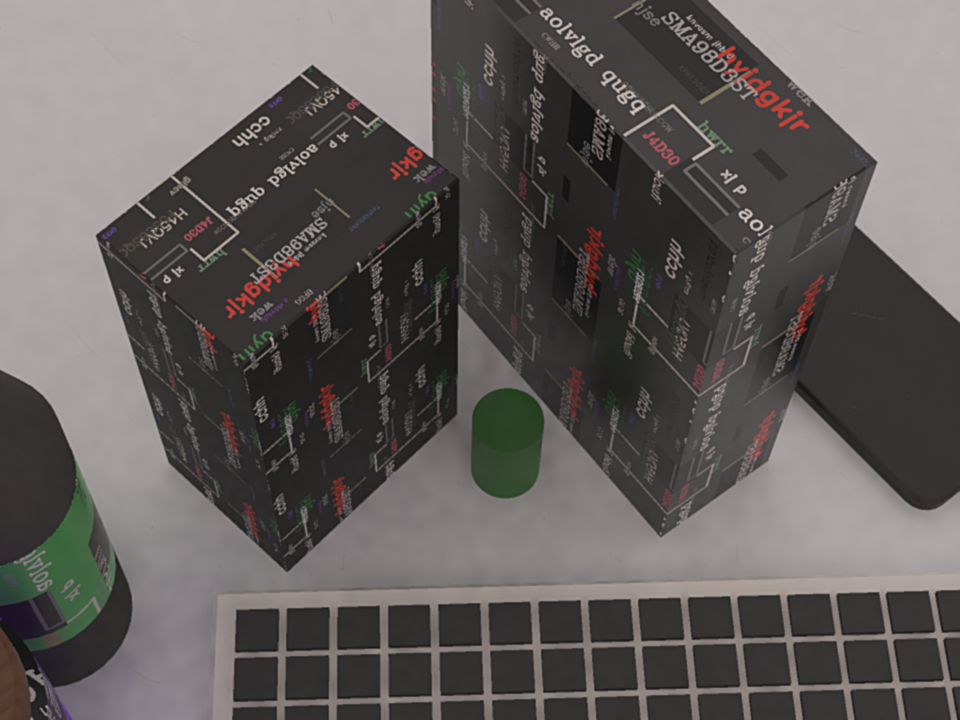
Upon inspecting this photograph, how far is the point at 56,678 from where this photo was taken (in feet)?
2.10

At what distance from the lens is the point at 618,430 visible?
2.155 ft

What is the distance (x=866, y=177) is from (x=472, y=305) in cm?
23.2

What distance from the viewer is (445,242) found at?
587 mm

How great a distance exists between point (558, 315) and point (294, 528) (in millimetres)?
128

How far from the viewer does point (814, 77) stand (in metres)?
0.80

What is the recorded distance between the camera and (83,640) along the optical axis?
24.57 inches

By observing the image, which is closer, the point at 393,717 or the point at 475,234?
the point at 393,717

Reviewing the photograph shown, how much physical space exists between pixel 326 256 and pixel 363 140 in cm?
4.7

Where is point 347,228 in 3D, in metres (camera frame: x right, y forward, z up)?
(-0.043, 0.552, 0.042)

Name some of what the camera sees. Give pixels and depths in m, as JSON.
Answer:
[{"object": "box", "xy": [642, 227], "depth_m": 0.545}]

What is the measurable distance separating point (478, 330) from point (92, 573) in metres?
0.21

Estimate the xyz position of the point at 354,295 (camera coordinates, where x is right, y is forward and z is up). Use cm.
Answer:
(-4.1, 55.7, 2.1)

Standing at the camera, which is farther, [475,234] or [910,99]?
[910,99]

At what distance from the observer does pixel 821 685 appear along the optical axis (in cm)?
63.9

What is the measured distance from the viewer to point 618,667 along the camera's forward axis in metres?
0.64

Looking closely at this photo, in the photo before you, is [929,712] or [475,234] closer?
[929,712]

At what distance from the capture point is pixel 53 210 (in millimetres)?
755
